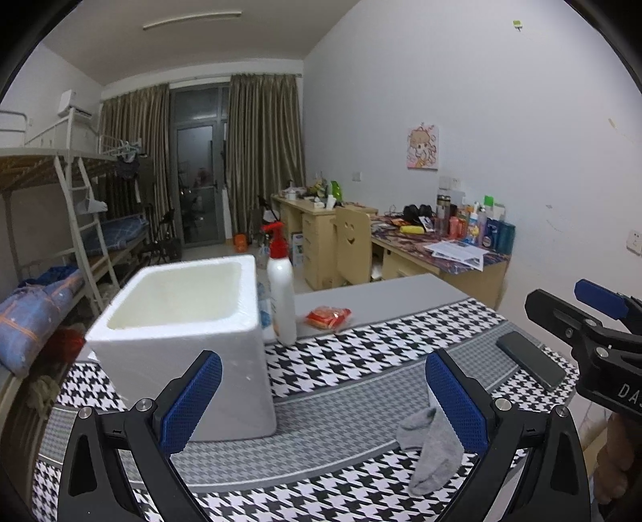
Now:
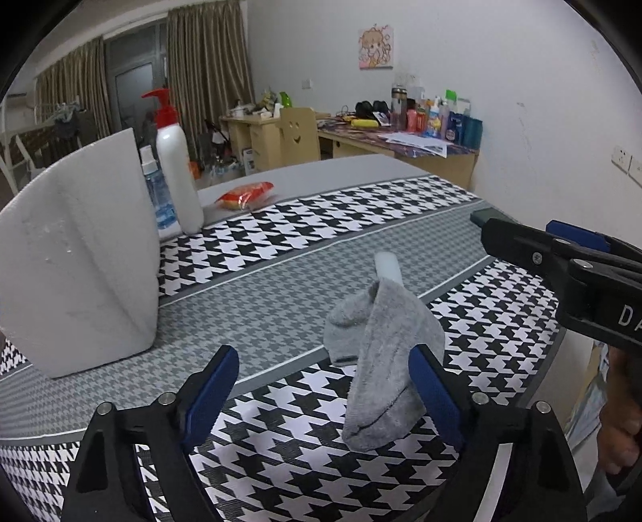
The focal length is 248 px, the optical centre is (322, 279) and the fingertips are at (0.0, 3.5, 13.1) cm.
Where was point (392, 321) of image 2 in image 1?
[439, 429]
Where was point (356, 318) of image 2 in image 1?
[418, 425]
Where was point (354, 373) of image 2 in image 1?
[415, 455]
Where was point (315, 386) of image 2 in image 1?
[391, 463]
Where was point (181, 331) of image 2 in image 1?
[297, 425]
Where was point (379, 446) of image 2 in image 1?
[426, 493]
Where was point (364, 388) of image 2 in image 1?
[423, 462]
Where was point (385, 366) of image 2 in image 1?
[434, 451]
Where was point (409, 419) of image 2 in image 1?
[443, 479]
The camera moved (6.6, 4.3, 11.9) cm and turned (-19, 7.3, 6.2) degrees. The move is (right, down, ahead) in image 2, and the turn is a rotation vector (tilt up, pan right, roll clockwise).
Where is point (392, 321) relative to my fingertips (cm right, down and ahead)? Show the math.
Match in image 1: (439, 429)
Lens distortion: too large to triangulate
Depth ≈ 13.6 cm
Right of the camera ≈ 4.0 cm
Down from the camera ≈ 2.4 cm
Offset = (right, down, depth) - fingertips = (4.0, 2.4, 13.6) - (0.0, 3.5, 13.1) = (4.0, -1.1, 0.5) cm
Between the fingers? maybe
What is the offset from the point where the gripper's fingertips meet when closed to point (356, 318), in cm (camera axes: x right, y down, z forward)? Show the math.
Match in image 1: (418, 425)
Lens distortion: too large to triangulate
Depth ≈ 16.7 cm
Right of the camera = (x - centre x) * depth / focal length = (356 - 322) * 16.7 / 248 = 2.3 cm
Down from the camera = (y - centre y) * depth / focal length = (318 - 279) * 16.7 / 248 = 2.6 cm
Offset = (right, down, depth) - fingertips = (2.3, 2.6, 16.7) - (0.0, 3.5, 13.1) = (2.3, -0.9, 3.6) cm
Between the fingers? no
